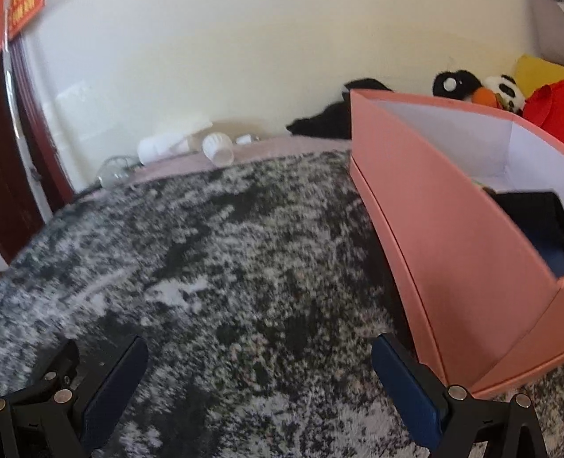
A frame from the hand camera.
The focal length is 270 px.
what's the real distance the spot at pixel 267,49 to the spot at pixel 26,285
Reply in plain English.
=> The actual distance between the spot at pixel 267,49 and the spot at pixel 26,285 is close to 0.691 meters.
What is the distance between the camera and the spot at pixel 79,301? Reply in plain English.
=> Seen from the camera, the spot at pixel 79,301 lies at a depth of 0.239 meters.
Now find how far the spot at pixel 227,91 is from the spot at pixel 363,247. Reply in plain English.
=> distance from the spot at pixel 363,247 to the spot at pixel 227,91 is roughly 0.551 meters
Is the spot at pixel 26,285 less than 0.17 meters away from where the picture was taken? Yes or no?
=> No
Can you see whether the spot at pixel 217,257 or the spot at pixel 227,91 is farther from the camera? Reply in plain English.
=> Measured from the camera, the farther of the spot at pixel 217,257 and the spot at pixel 227,91 is the spot at pixel 227,91.
For this image, determine the depth of the spot at pixel 363,247. Reply in plain English.
=> The distance between the lens and the spot at pixel 363,247 is 0.261 meters.
What's the depth of the spot at pixel 267,49 in this frame? Reply in plain English.
=> Relative to the camera, the spot at pixel 267,49 sits at a depth of 0.550 meters.
Give me the range from the camera to the spot at pixel 231,41. Reply in plain English.
=> The spot at pixel 231,41 lies at roughly 0.537 meters from the camera.
